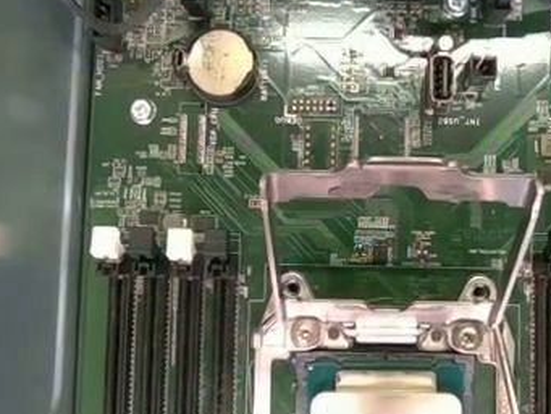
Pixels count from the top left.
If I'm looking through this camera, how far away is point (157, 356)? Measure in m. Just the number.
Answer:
0.189
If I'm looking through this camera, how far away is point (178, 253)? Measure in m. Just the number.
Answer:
0.176
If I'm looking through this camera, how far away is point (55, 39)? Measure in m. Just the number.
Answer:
0.184
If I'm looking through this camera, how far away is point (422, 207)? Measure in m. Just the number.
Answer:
0.188
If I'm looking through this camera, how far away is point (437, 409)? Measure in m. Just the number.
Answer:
0.175
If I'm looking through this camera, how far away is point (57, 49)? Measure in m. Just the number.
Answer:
0.186
